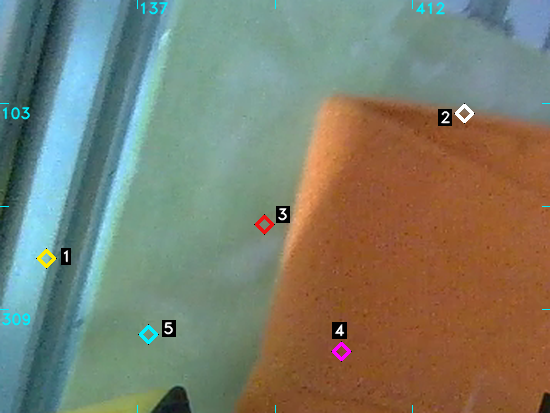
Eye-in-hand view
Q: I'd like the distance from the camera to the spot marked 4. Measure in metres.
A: 0.107
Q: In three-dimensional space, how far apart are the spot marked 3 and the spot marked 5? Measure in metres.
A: 0.027
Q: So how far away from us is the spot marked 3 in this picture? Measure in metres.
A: 0.103
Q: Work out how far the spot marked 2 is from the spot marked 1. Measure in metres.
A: 0.077
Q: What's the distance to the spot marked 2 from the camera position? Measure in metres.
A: 0.101
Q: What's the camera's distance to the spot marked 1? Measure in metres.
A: 0.112
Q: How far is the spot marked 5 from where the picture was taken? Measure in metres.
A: 0.106
